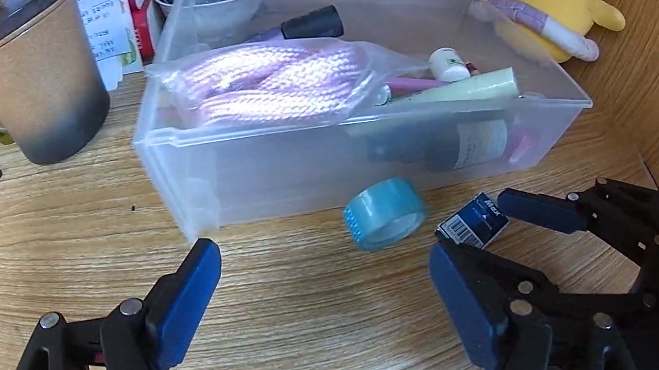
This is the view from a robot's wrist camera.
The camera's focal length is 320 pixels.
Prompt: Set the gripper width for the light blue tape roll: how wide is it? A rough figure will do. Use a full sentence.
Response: Width-wise, the light blue tape roll comes in at 4 cm.

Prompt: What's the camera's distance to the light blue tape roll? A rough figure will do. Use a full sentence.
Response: The light blue tape roll appears at a camera distance of 14 cm.

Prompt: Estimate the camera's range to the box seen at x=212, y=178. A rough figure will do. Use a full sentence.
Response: The camera sees the box seen at x=212, y=178 at a depth of 12 cm.

